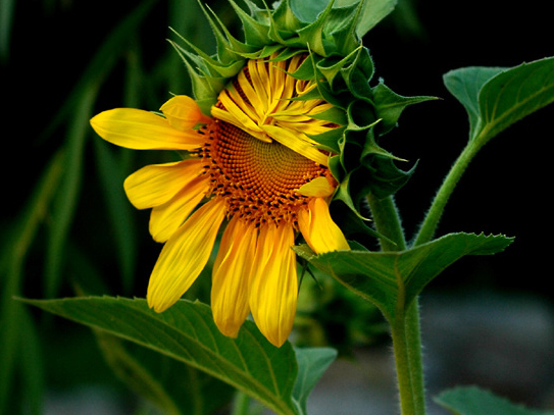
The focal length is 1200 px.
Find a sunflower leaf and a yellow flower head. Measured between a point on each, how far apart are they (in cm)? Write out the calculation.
Sunflower leaf: at (207, 349), depth ≈ 60.5 cm
Yellow flower head: at (266, 149), depth ≈ 56.3 cm
Offset in the image plane ≈ 10.2 cm
Depth offset = 60.5 − 56.3 = 4.2 cm
Total distance = √(offset in the image plane² + depth offset²) = √(10.2² + 4.2²) = 11.0 cm
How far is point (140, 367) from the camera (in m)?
0.740
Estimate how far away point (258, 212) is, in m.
0.543
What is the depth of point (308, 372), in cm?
68.2
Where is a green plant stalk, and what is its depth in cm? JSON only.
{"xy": [404, 344], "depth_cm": 56.4}
